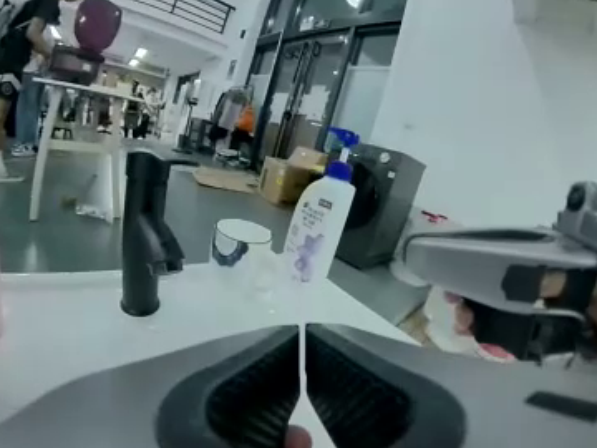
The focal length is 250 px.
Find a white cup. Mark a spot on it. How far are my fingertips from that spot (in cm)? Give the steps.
Where the fingertips would meet: pixel (315, 313), depth ≈ 11.0 cm
White cup: pixel (241, 251), depth ≈ 28.8 cm
Forward = object depth − fingertip depth = 28.8 − 11.0 = 17.8 cm
Right of the fingertips ≈ -7.5 cm
Down from the fingertips ≈ 0.9 cm
Distance = √(forward² + right² + down²) = √(17.8² + (-7.5)² + 0.9²) = 19.3 cm
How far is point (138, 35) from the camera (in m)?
4.361
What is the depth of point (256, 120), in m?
4.405
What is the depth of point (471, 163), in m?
1.855
